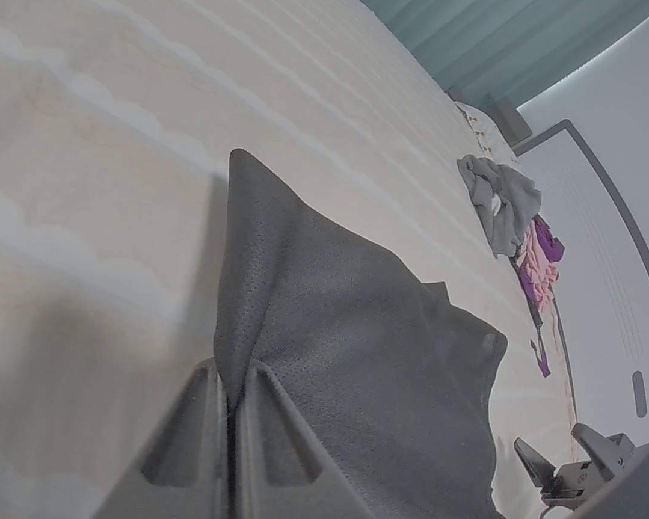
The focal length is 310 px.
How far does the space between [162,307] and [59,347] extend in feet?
0.132

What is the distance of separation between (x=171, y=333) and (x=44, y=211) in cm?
6.5

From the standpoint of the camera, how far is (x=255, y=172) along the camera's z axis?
135 mm

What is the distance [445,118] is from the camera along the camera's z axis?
86.1 cm

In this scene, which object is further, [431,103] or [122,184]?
[431,103]

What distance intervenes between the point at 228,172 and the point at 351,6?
87.9cm

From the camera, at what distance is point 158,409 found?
9.5 centimetres

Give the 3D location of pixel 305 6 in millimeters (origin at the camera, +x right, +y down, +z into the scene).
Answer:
(-6, -387, 395)

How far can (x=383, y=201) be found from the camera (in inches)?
11.24

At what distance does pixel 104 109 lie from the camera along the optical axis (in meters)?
0.106

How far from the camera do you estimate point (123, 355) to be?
0.091m

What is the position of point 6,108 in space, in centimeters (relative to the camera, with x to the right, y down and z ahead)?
(-12.0, -5.6, 7.0)

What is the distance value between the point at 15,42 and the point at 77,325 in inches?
5.31

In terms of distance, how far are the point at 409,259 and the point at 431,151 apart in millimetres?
313

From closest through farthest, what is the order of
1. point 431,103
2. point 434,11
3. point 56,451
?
point 56,451 < point 431,103 < point 434,11

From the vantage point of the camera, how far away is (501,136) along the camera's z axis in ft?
4.116

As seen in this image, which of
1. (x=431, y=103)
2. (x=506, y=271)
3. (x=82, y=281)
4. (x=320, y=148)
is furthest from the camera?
(x=431, y=103)

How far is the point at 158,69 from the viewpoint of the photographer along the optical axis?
137mm

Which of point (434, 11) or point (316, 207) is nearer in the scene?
point (316, 207)

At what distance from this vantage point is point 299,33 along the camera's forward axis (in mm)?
312

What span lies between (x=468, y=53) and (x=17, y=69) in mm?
1897

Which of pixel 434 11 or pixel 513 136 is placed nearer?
pixel 434 11

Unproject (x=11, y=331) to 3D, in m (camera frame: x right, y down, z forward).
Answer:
(-0.090, 0.027, 0.064)
